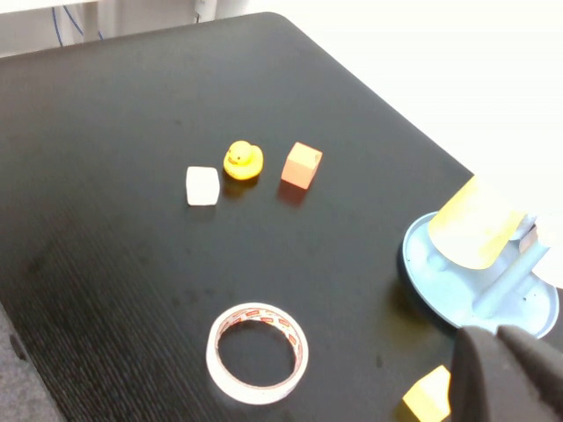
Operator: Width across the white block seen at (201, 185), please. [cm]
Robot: That'd be about 3.8 cm.
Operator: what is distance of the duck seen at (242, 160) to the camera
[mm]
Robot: Approximately 613 mm.
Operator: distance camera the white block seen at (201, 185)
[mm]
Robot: That's 588 mm.
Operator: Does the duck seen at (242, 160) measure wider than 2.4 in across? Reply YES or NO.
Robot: NO
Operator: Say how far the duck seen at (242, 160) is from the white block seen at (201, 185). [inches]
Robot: Somewhere around 2.3 in.
